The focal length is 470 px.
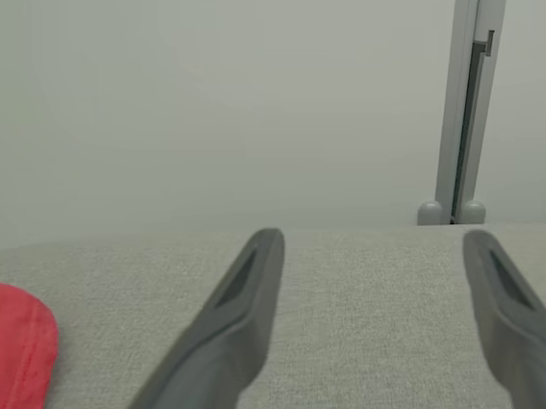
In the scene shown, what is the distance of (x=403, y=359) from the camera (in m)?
0.271

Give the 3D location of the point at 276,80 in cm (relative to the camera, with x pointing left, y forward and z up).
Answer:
(-0.8, 67.7, 17.5)

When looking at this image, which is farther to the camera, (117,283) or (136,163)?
(136,163)

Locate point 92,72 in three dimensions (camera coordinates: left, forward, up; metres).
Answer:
(0.239, 0.715, 0.182)

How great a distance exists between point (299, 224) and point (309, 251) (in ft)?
1.195

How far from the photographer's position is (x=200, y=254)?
0.426 m

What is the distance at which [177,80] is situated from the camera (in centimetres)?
70.0

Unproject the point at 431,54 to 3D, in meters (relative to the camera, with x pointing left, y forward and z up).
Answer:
(-0.218, 0.624, 0.211)

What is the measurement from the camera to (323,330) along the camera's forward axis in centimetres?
30.5

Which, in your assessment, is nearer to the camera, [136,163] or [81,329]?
[81,329]

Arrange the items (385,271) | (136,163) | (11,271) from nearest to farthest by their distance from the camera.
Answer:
(385,271), (11,271), (136,163)

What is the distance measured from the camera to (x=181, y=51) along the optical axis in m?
0.681

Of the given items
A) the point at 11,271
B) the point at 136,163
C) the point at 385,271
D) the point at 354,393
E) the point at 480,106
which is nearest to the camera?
the point at 354,393

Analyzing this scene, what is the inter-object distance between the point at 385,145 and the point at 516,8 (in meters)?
0.263

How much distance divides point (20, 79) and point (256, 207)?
1.195 feet

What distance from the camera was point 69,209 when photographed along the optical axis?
827mm

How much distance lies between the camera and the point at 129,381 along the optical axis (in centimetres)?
28.7

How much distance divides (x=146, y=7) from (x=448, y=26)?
0.397 metres

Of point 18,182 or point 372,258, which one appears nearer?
point 372,258

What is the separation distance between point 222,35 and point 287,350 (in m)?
0.492

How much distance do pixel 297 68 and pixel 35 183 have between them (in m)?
0.445

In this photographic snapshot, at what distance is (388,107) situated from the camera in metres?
0.667

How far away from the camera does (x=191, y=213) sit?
0.797 m
